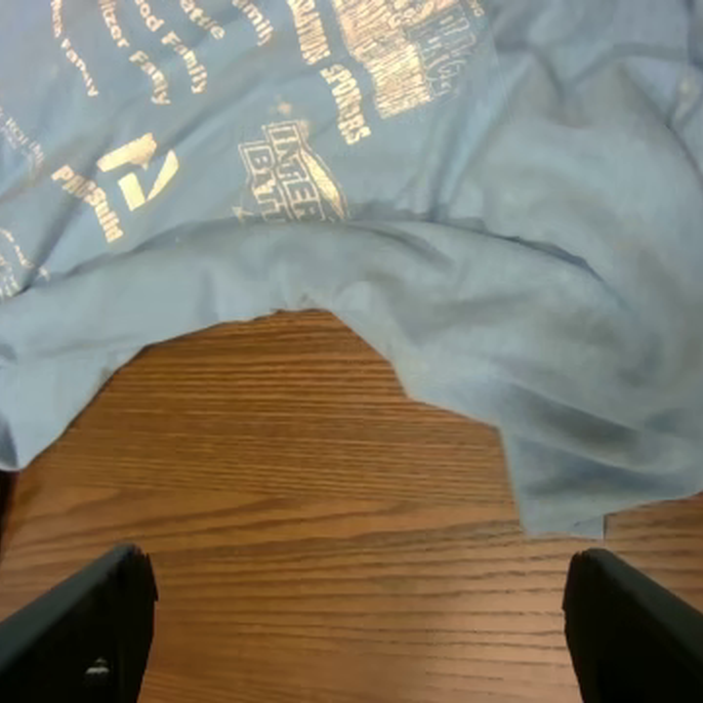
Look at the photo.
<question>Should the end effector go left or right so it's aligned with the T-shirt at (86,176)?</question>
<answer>left</answer>
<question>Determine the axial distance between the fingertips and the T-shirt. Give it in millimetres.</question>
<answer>294</answer>
